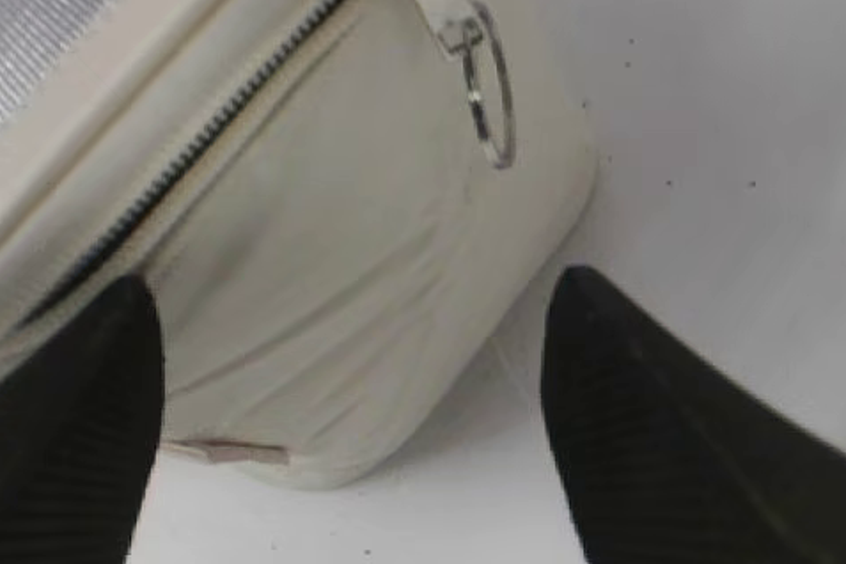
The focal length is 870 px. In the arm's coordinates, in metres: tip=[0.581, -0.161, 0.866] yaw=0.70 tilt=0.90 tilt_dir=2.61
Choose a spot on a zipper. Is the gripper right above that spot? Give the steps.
Zipper: pixel (217, 126)
Where the gripper would land: (503, 421)
Offset right in the image: about -0.011 m
Offset up in the image: about 0.026 m
Image right, in the arm's axes = (cos(yaw), sin(yaw)) = (cos(0.70), sin(0.70)) = (0.765, 0.644)
Image up, in the arm's axes = (-sin(yaw), cos(yaw)) = (-0.644, 0.765)
Move = offset right * image right + offset up * image up = -0.011 * (0.765, 0.644) + 0.026 * (-0.644, 0.765) = (-0.025, 0.013) m
Target = tip + move = (0.581, -0.161) + (-0.025, 0.013) = (0.556, -0.148) m
Length of the move = sqrt((-0.025)^2 + 0.013^2) = 0.028 m
Lined up (within 0.02 m)? 0.028 >= 0.02, so no
